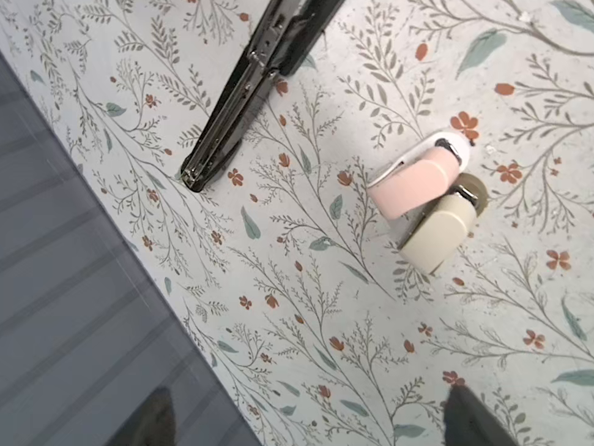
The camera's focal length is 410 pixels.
Question: Report the depth value at the beige small stapler at pixel column 443, row 228.
A) 23.2 centimeters B) 36.9 centimeters
Answer: A

Question: Can you confirm the jaws are lined up with the beige small stapler at pixel column 443, row 228 to within 4.6 centimeters?
A) No B) Yes
Answer: A

